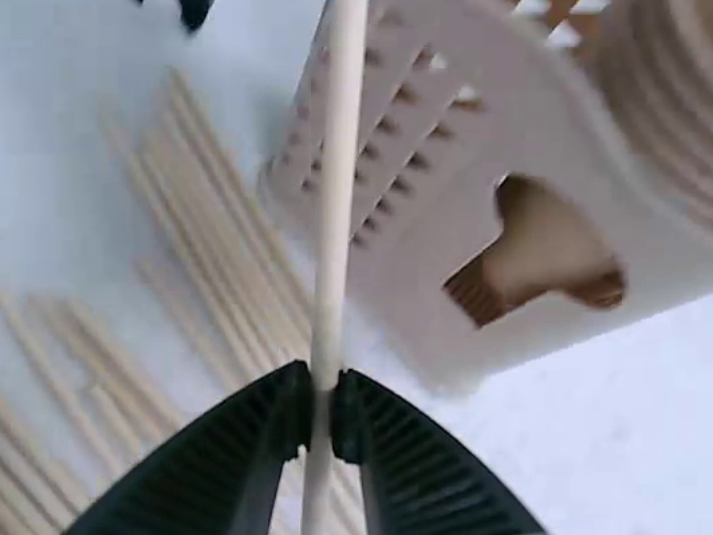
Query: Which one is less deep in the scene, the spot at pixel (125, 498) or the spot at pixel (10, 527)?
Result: The spot at pixel (125, 498)
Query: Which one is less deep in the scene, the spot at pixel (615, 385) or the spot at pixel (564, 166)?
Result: The spot at pixel (564, 166)
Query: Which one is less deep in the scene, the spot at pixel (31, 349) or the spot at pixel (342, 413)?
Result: The spot at pixel (342, 413)
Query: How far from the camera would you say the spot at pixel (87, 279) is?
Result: 247 millimetres
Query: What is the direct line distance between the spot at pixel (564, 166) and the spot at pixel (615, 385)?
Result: 185 millimetres
